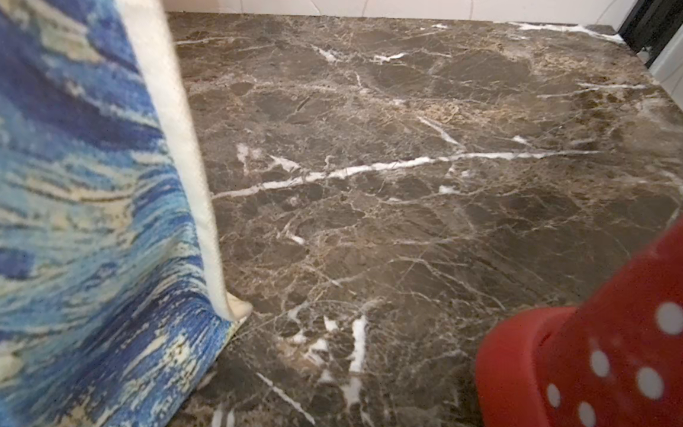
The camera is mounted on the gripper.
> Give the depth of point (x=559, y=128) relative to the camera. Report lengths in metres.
Approx. 0.300 metres
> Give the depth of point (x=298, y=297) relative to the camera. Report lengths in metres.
Approx. 0.191 metres
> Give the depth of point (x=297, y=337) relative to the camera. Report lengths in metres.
Approx. 0.178 metres
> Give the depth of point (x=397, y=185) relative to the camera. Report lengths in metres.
Approx. 0.249 metres
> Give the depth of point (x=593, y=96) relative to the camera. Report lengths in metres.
Approx. 0.329 metres
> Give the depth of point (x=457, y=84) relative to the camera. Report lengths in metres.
Approx. 0.322 metres
